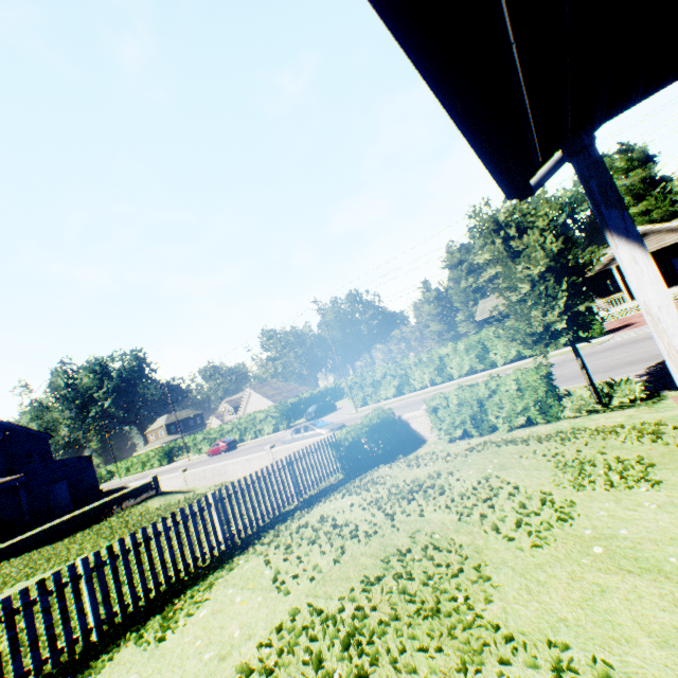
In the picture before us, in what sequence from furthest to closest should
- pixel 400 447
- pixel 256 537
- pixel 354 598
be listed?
pixel 400 447 → pixel 256 537 → pixel 354 598

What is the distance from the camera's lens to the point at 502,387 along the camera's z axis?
11242 mm

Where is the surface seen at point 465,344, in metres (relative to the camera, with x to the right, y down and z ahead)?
(11.10, 0.51, 29.73)

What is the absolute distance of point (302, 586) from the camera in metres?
4.67

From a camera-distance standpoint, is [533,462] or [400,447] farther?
[400,447]

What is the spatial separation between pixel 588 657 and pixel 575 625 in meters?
0.33

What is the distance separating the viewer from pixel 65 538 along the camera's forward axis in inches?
689

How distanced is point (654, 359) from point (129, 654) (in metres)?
18.1

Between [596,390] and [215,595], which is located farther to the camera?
[596,390]

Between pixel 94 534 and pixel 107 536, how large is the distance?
2.96m

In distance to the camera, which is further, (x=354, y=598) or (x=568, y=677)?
(x=354, y=598)

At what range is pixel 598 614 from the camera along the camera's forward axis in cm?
317

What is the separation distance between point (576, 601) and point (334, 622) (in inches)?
97.7

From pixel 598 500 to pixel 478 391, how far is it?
675 cm

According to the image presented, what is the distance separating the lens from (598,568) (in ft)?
12.2

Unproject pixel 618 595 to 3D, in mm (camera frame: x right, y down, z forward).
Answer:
(2710, 2494, 3291)

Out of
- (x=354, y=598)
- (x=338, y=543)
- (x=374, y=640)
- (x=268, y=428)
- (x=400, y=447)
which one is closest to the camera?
(x=374, y=640)

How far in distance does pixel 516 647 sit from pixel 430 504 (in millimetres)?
2892

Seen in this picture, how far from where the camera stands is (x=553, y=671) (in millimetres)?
2828

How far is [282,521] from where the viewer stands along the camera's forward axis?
25.4 feet

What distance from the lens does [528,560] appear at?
160 inches

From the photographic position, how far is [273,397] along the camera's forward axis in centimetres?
5725

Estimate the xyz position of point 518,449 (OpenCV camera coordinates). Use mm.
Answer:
(4262, 2628, 8047)
